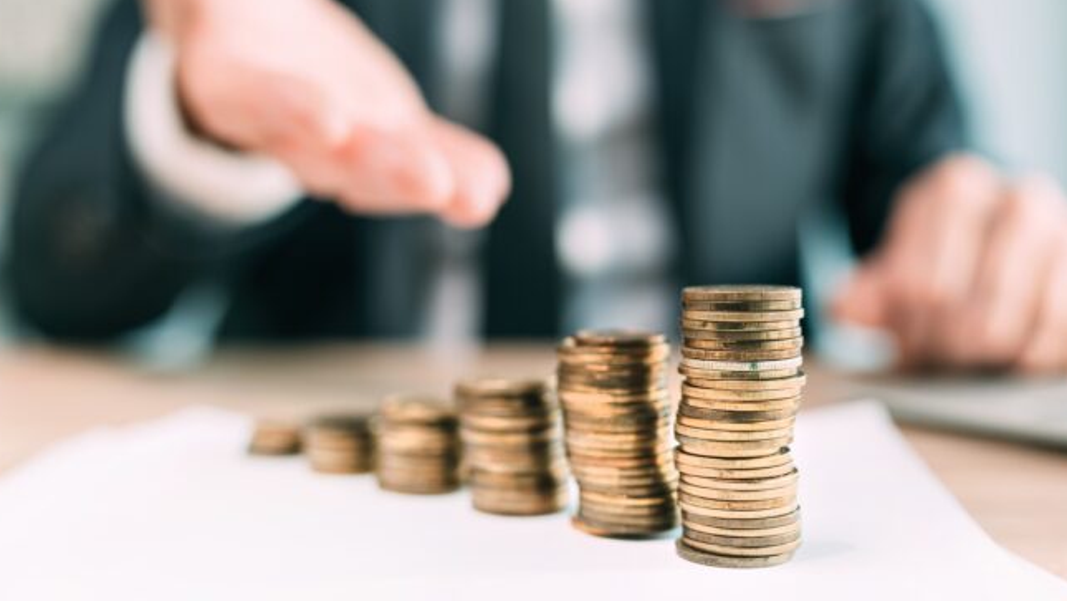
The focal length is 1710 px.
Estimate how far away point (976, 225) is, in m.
0.640
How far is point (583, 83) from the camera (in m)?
0.840
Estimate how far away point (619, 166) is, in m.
0.831
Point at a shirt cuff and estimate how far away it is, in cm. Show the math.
Position in the image: (194, 154)
Opposite edges: (126, 72), (262, 221)
Span in pixels = sqrt((262 - 126)^2 + (221 - 72)^2) = 202 px
Actual span ≈ 7.7 cm
Distance from the camera = focal length * actual span / span in pixels = 1710 * 7.7 / 202 = 65.2 cm
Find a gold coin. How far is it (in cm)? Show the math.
Position in the image: (728, 560)
Opposite edges: (677, 553), (789, 560)
Span in pixels = sqrt((789 - 677)^2 + (560 - 553)^2) = 112 px
Actual span ≈ 2.7 cm
Distance from the camera = focal length * actual span / span in pixels = 1710 * 2.7 / 112 = 41.2 cm
